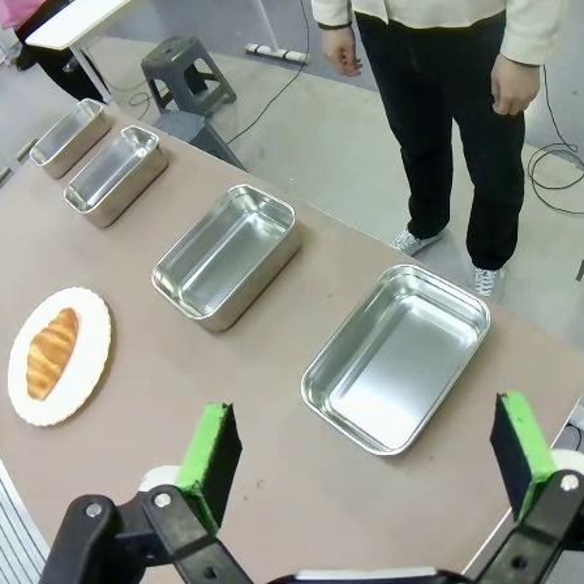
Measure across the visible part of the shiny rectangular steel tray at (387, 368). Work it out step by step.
Real size ≈ 18.9 cm
Edges: (342, 430), (450, 283)
Size in pixels = sqrt((450 - 342)^2 + (430 - 283)^2) = 182 px
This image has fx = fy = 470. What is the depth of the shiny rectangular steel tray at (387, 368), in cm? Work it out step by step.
Depth = focal length * real size / size in pixels = 470 * 18.9 / 182 = 48.8 cm
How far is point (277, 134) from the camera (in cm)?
218.1
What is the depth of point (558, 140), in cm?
177.4
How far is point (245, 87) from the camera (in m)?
2.455
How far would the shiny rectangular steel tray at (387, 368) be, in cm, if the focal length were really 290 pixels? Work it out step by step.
Depth = focal length * real size / size in pixels = 290 * 18.9 / 182 = 30.1 cm
